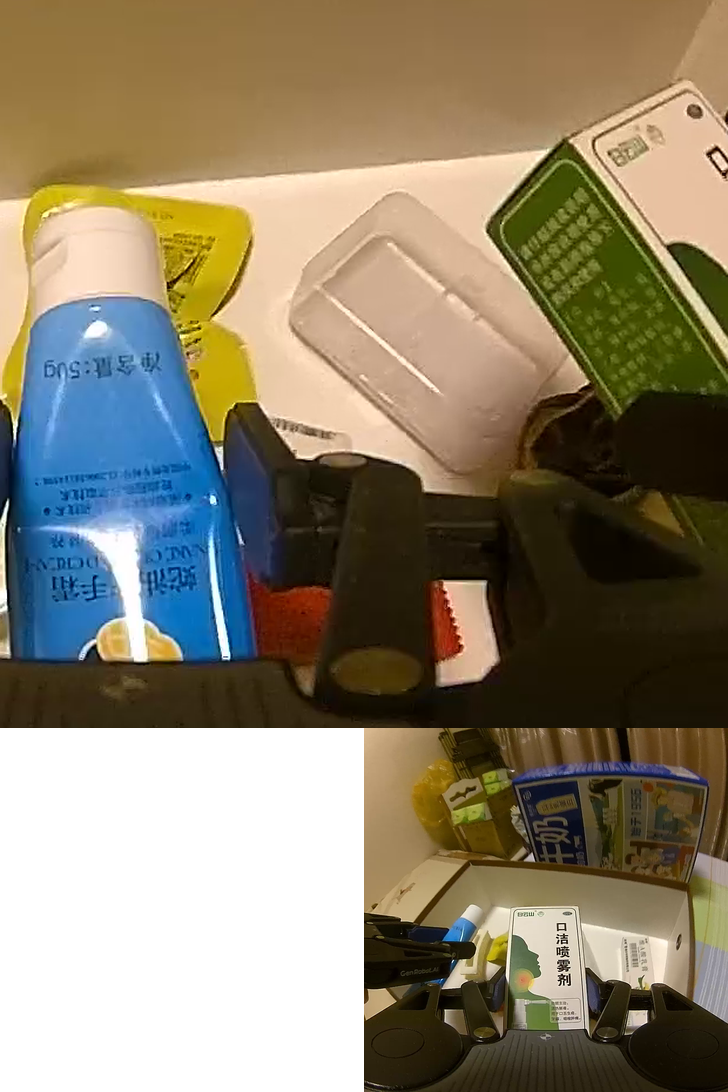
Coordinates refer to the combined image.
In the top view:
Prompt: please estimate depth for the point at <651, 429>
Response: The depth is 15.5cm.

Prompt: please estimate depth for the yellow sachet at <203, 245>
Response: The depth is 29.8cm.

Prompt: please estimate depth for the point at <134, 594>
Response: The depth is 13.4cm.

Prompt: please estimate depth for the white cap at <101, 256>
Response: The depth is 15.7cm.

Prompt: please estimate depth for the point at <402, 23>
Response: The depth is 27.5cm.

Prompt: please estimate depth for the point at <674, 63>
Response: The depth is 33.7cm.

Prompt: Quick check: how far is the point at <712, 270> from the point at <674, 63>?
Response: Roughly 21.9cm.

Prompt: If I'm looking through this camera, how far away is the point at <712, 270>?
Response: Estimated at 15.5cm.

